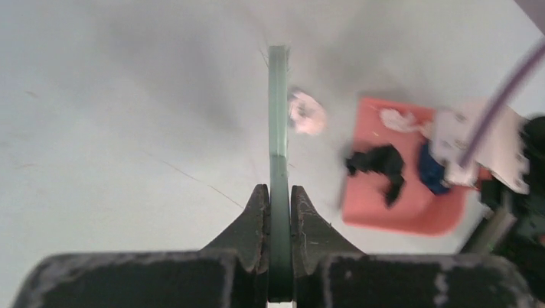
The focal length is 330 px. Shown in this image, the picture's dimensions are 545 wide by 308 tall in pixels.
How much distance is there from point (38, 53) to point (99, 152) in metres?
0.107

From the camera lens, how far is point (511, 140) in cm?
23.8

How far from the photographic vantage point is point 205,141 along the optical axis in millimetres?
343

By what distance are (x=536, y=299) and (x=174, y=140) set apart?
17.12 inches

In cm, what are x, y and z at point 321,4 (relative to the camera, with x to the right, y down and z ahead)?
(5.5, -16.8, 36.5)

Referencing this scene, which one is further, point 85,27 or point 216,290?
point 85,27

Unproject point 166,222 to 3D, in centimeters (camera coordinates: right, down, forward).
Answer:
(-10.6, 6.9, 33.6)

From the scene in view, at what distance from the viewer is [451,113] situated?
241 mm

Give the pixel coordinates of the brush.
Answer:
(277, 113)

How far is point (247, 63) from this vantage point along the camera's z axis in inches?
13.80

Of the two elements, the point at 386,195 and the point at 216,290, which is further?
the point at 386,195

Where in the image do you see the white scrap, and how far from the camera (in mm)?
(307,113), 361 mm

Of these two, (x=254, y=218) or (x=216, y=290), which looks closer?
(x=216, y=290)

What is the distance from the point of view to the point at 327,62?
36.6 centimetres

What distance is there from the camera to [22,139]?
0.313 m

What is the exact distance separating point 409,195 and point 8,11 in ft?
1.461

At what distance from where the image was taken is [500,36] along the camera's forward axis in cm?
40.8

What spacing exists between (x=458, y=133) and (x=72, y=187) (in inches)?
13.44

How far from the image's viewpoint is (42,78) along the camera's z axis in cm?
31.6
